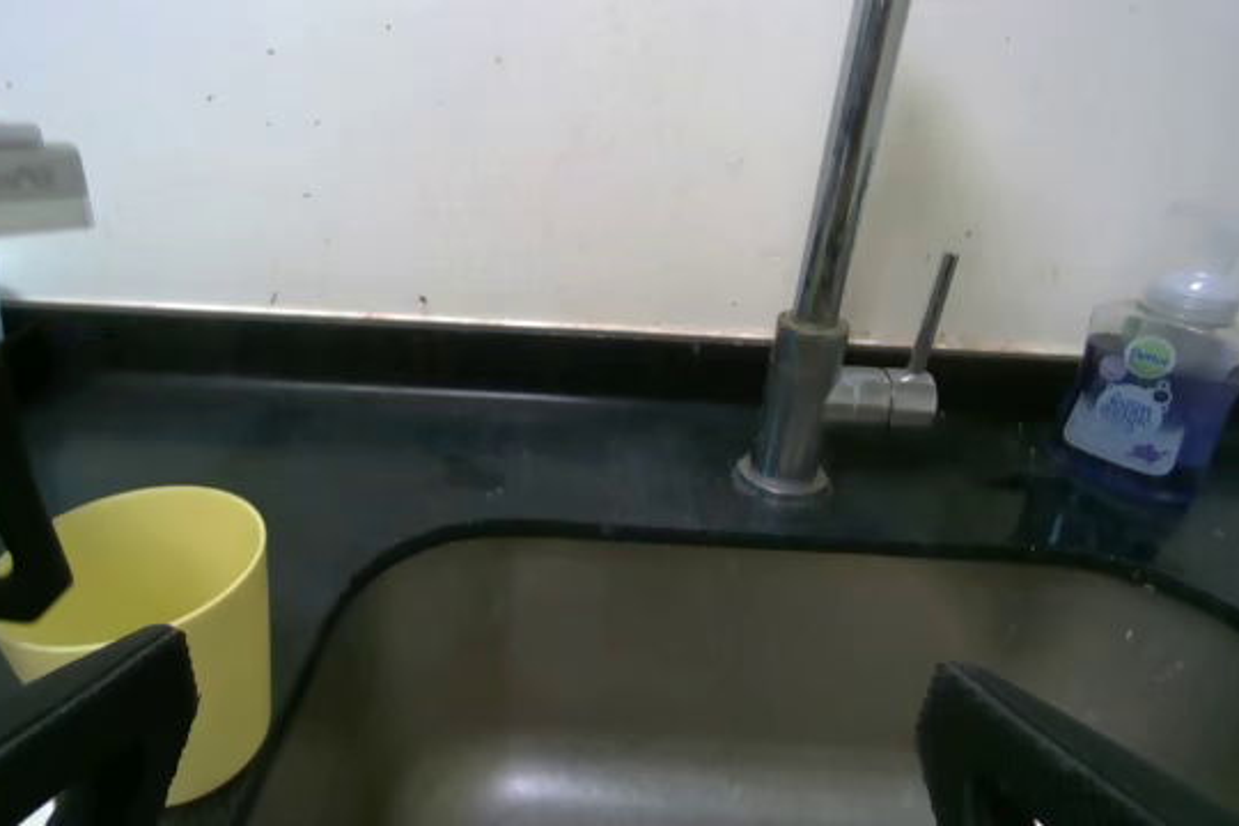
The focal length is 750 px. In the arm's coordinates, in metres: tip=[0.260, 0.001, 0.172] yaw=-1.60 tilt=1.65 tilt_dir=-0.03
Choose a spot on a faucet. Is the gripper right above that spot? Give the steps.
Faucet: at (836, 255)
Spot straight below the gripper: below the image
Offset right in the image ≈ 0.113 m
Offset up in the image ≈ 0.284 m
Image right, in the arm's axes = (cos(yaw), sin(yaw)) = (cos(-1.60), sin(-1.60)) = (-0.029, -1.000)
Image up, in the arm's axes = (-sin(yaw), cos(yaw)) = (1.000, -0.029)
Move = offset right × image right + offset up × image up = 0.113 × (-0.029, -1.000) + 0.284 × (1.000, -0.029) = (0.281, -0.121) m
New position = tip + move = (0.260, 0.001) + (0.281, -0.121) = (0.541, -0.120) m
Length of the move = √(0.281² + (-0.121)²) = 0.306 m
Lined up (within 0.02 m)? 0.306 ≥ 0.02, so no
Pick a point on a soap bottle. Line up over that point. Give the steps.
Soap bottle: at (1157, 391)
Spot straight below the gripper: below the image
Offset right in the image ≈ 0.295 m
Offset up in the image ≈ 0.294 m
Image right, in the arm's axes = (cos(yaw), sin(yaw)) = (cos(-1.60), sin(-1.60)) = (-0.029, -1.000)
Image up, in the arm's axes = (-sin(yaw), cos(yaw)) = (1.000, -0.029)
Move = offset right × image right + offset up × image up = 0.295 × (-0.029, -1.000) + 0.294 × (1.000, -0.029) = (0.285, -0.304) m
New position = tip + move = (0.260, 0.001) + (0.285, -0.304) = (0.545, -0.303) m
Length of the move = √(0.285² + (-0.304)²) = 0.417 m
Lined up before moving (within 0.02 m)? 0.417 ≥ 0.02, so no
